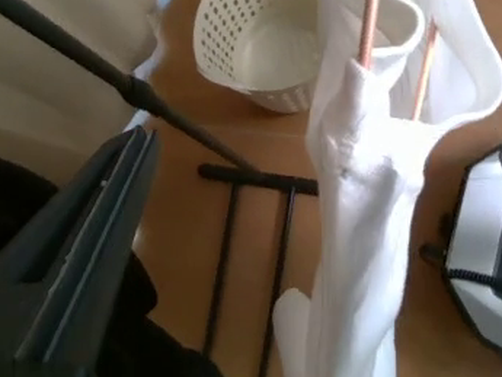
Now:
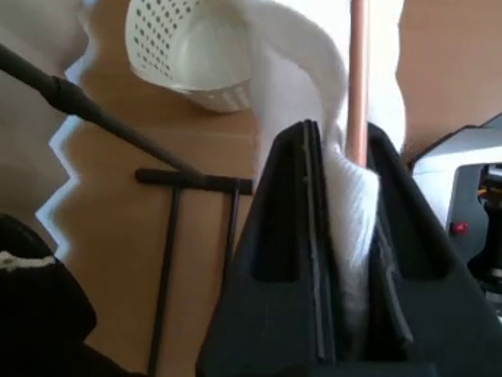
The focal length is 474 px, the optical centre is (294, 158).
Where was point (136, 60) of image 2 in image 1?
[202, 61]
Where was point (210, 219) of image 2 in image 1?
[266, 215]
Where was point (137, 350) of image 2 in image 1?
[194, 333]
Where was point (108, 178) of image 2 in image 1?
[173, 172]
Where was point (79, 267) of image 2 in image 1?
[145, 253]
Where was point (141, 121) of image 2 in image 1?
[205, 119]
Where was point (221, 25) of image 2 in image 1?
[284, 28]
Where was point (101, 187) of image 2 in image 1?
[166, 180]
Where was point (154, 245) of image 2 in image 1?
[213, 237]
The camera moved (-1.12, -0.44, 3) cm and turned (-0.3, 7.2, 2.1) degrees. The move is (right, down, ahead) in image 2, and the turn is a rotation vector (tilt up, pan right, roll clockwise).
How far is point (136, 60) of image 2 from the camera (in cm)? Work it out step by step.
Match in image 1: (202, 61)
Lens distortion: small
With the camera's turn undone = (202, 61) rotated by (0.3, -7.2, -2.1) degrees = (134, 60)
Disparity in x = 134 − 136 = -2 px, too small to triangulate
Depth by eye ≈ 106.9 cm
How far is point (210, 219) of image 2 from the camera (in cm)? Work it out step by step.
Match in image 1: (266, 215)
Lens distortion: small
With the camera's turn undone = (266, 215) rotated by (0.3, -7.2, -2.1) degrees = (208, 215)
Disparity in y = 215 − 219 = -4 px, too small to triangulate
Depth by eye ≈ 127.2 cm
